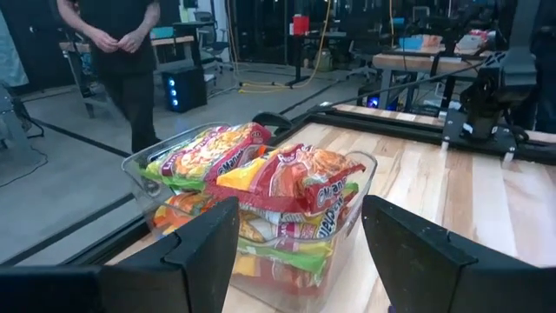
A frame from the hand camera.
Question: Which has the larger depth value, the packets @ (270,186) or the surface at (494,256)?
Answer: packets @ (270,186)

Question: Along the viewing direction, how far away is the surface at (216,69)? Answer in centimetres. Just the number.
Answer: 530.7

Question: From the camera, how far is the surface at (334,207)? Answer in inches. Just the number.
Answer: 11.5

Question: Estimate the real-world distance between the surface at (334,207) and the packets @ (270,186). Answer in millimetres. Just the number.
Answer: 83

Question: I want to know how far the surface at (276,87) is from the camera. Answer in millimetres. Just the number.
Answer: 4655

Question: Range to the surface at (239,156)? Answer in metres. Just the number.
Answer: 0.322

